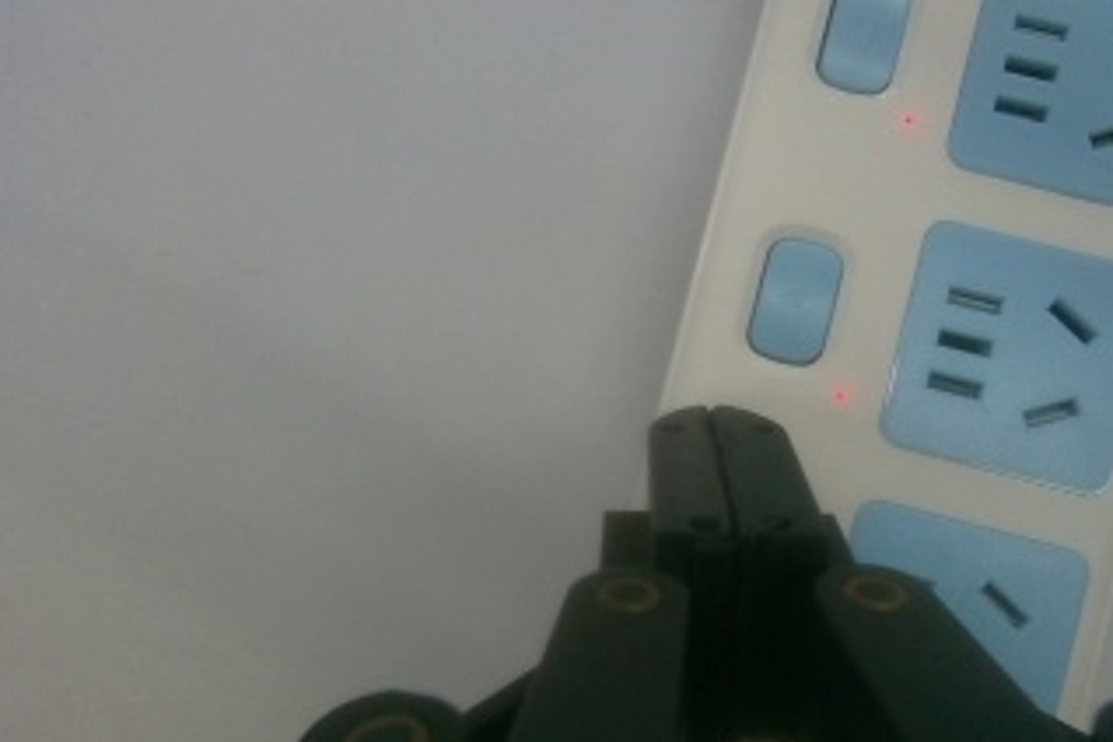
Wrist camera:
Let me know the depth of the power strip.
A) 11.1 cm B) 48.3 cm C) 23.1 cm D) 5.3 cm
A)
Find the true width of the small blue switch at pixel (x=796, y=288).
1.1 cm
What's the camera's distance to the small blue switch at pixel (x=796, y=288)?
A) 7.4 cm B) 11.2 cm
B)
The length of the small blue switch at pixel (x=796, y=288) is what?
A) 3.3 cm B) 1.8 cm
B)
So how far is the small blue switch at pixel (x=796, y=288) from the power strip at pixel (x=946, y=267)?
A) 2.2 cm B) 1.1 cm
A)
